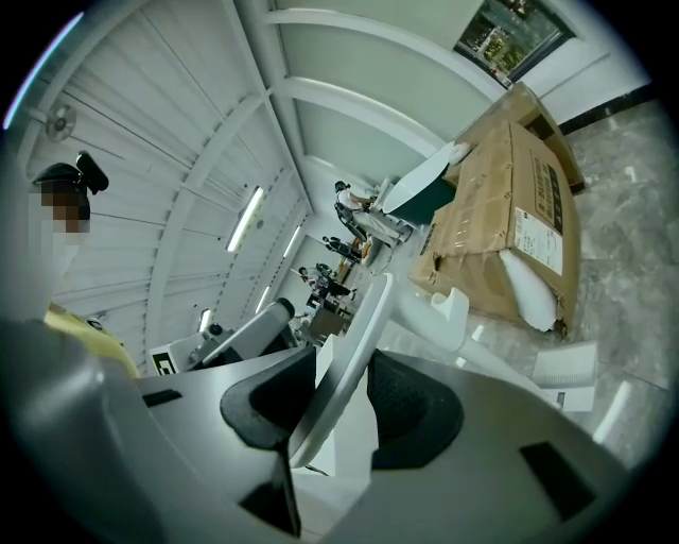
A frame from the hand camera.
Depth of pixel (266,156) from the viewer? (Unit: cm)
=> Approximately 231.7 cm.
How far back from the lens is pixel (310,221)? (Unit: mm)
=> That's 5315 mm.
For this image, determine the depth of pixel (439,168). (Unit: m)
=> I'd estimate 1.090 m.
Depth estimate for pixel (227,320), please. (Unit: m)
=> Roughly 3.810 m from the viewpoint.
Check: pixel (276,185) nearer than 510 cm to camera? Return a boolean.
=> true
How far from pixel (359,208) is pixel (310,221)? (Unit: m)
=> ~3.234 m
